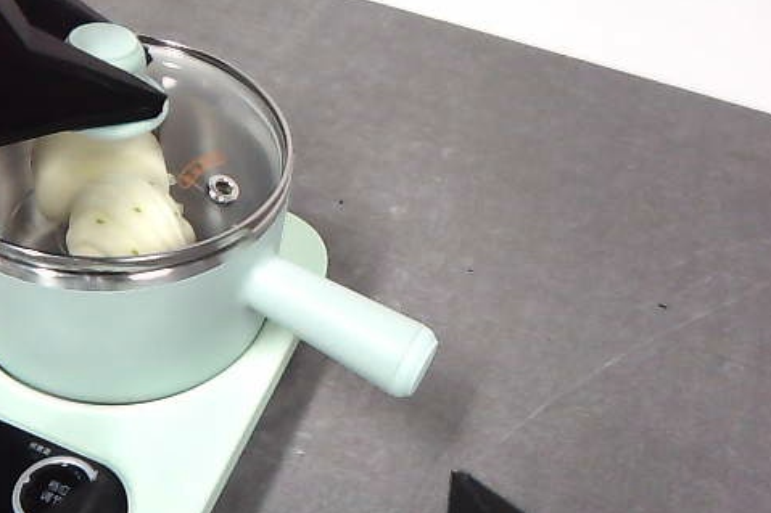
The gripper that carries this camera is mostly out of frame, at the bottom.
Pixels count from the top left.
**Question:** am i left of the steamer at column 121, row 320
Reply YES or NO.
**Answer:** NO

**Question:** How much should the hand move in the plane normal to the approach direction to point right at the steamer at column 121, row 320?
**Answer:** 64 mm left / 30 mm down

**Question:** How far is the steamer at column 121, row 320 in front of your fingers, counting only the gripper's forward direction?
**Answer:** 166 mm

